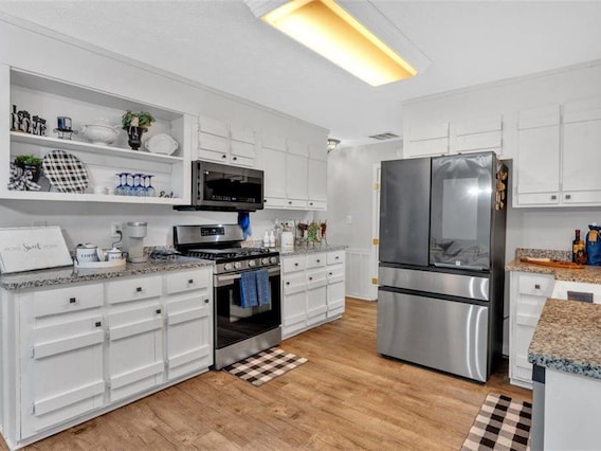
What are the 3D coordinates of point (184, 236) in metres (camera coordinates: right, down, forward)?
(-1.10, 0.11, 3.40)

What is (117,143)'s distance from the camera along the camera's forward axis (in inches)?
120

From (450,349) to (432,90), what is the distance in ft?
7.84

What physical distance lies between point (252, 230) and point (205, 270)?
1336 mm

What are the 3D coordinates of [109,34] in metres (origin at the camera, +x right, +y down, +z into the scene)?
(-1.30, -1.30, 2.46)

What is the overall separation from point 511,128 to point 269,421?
311 cm

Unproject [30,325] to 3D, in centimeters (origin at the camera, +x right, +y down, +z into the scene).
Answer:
(-152, 56, 204)

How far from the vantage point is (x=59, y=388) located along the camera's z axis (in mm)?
2145

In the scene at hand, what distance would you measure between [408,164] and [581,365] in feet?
8.08

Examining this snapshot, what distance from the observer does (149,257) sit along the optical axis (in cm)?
308

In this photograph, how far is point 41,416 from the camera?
2096 millimetres

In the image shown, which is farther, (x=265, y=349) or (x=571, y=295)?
(x=265, y=349)

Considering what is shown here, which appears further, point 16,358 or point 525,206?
point 525,206

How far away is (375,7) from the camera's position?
2.06 meters

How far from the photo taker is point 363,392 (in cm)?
268

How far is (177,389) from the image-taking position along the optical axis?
8.92 feet

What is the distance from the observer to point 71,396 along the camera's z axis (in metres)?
2.18

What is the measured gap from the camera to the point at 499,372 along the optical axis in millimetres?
3012

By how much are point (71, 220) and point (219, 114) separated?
63.5 inches

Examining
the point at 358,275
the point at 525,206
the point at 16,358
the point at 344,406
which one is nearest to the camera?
the point at 16,358

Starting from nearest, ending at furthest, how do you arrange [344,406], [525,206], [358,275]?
[344,406] < [525,206] < [358,275]

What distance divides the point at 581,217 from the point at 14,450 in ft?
14.2
